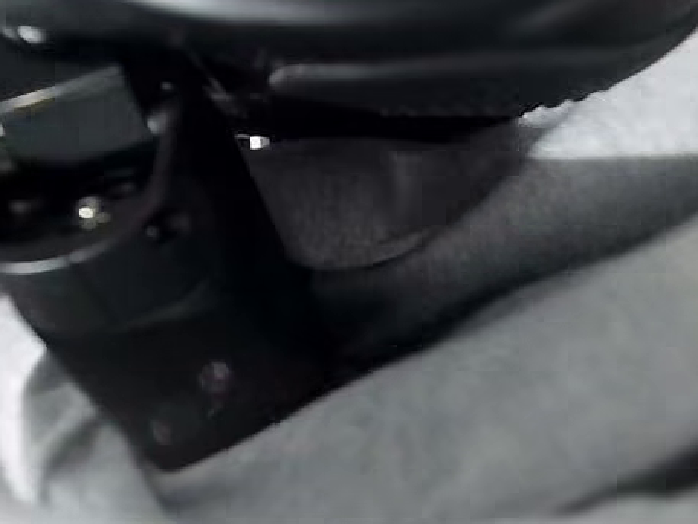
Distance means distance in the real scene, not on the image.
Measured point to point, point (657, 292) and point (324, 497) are 2.3 inches apart.
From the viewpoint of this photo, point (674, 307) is 2.9 inches away.
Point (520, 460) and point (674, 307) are 1.3 inches apart.
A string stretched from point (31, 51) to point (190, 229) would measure 0.9 inches.
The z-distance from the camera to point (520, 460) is 2.5 inches.
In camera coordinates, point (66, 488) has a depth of 2.5 inches.
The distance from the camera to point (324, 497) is 2.5 inches.
